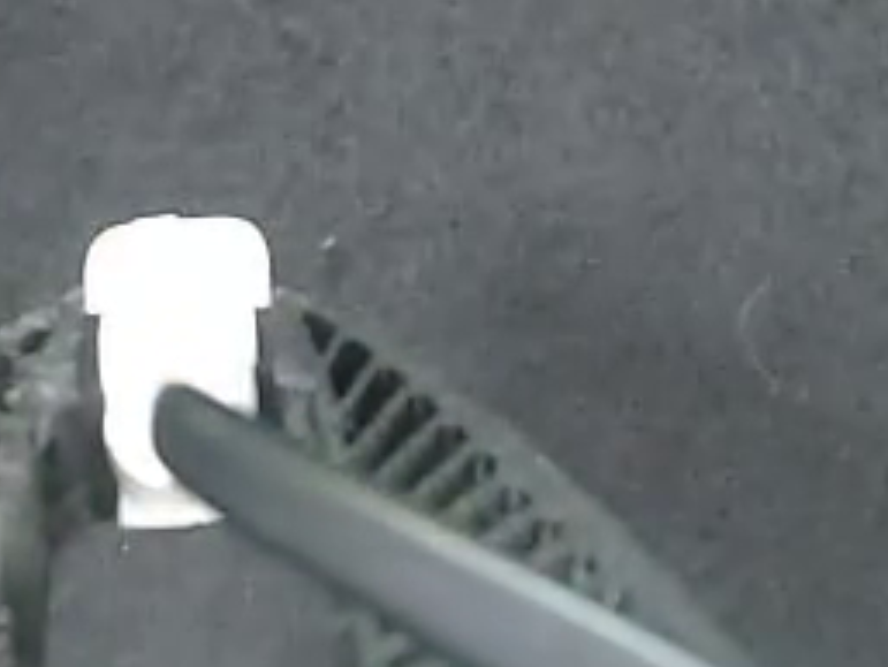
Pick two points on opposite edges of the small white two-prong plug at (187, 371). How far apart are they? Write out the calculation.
Actual size ≈ 1.3 cm
Edge pixels: (98, 371), (257, 371)
Size in pixels = 257 − 98 = 159 px
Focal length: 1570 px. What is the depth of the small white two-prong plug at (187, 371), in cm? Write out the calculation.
Distance = focal length × actual size ÷ size in pixels = 1570 × 1.3 ÷ 159 = 12.8 cm
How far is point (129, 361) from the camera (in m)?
0.125
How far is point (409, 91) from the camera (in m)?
0.191
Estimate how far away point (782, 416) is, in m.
0.185
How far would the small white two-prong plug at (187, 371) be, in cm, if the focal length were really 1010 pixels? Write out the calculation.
Distance = focal length × actual size ÷ size in pixels = 1010 × 1.3 ÷ 159 = 8.3 cm
